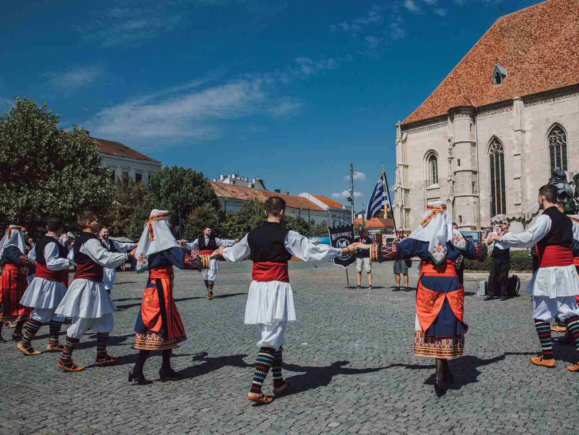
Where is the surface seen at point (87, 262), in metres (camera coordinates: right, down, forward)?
(-2.75, 0.62, 6.53)

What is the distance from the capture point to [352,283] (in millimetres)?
18769

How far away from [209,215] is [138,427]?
45876mm

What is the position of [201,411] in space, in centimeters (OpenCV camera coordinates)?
(-85, 189, 465)

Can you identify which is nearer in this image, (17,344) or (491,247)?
(17,344)

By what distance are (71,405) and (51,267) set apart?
3.07 meters

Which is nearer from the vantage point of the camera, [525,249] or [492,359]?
[492,359]

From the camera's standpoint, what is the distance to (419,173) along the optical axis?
4695cm

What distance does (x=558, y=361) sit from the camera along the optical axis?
6.27m

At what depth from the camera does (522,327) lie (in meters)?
8.67

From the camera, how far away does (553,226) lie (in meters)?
6.04

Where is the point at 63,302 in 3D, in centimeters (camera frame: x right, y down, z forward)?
(-300, 112, 638)

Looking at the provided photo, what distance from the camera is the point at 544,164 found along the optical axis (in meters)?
39.3

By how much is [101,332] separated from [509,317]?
7.89 meters

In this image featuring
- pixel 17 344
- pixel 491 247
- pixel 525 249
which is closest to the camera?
pixel 17 344

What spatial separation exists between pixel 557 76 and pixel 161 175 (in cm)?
3888

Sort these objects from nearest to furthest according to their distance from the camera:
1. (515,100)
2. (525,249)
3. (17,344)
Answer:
(17,344), (525,249), (515,100)

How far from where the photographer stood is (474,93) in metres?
43.9

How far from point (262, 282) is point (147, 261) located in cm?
181

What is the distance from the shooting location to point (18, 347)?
24.3 feet

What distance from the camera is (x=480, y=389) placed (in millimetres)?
5160

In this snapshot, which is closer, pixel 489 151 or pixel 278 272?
pixel 278 272

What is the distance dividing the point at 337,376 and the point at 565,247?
11.1 ft
